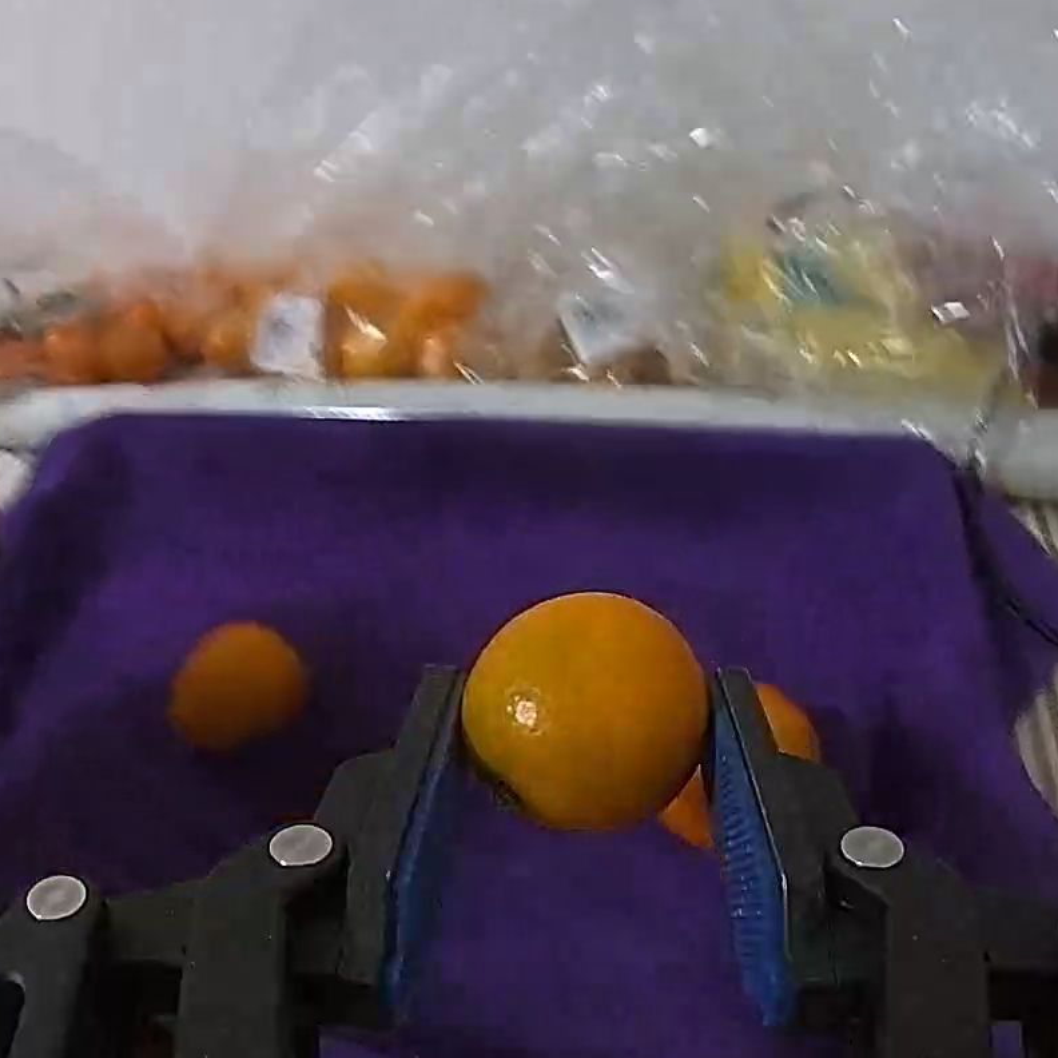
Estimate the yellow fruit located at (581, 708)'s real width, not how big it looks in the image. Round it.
3 cm
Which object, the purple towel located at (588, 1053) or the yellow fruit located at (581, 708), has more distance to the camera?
The purple towel
